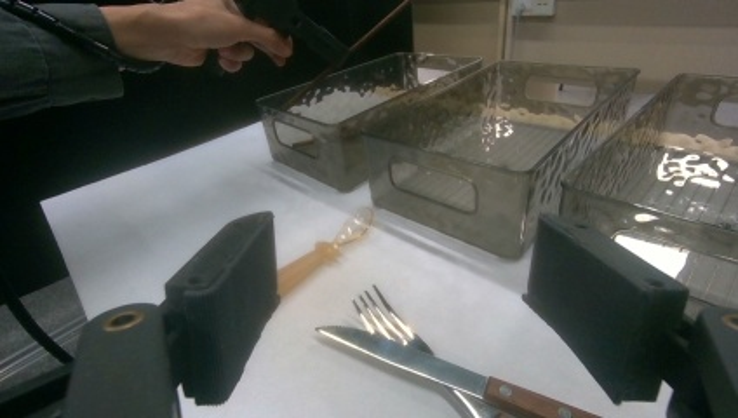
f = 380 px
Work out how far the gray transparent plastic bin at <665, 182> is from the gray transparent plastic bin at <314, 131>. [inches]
13.1 inches

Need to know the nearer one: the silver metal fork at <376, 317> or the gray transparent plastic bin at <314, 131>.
The silver metal fork

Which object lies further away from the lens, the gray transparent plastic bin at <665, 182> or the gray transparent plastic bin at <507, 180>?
The gray transparent plastic bin at <665, 182>

